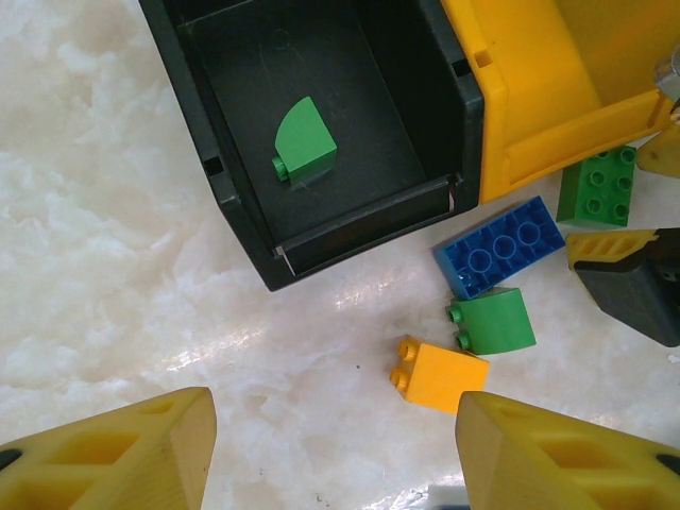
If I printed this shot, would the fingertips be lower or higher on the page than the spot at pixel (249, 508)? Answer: Higher.
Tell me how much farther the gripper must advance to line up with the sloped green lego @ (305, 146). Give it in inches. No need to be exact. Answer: About 6 inches.
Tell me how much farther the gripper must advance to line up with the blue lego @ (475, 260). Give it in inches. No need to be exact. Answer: About 6 inches.
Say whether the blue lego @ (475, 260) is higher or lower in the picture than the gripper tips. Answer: Higher.
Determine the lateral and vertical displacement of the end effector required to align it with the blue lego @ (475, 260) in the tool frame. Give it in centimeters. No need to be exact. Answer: Right by 8 centimeters; down by 3 centimeters.
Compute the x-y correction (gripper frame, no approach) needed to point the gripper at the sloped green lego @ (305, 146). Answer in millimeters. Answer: Left by 16 millimeters; up by 29 millimeters.
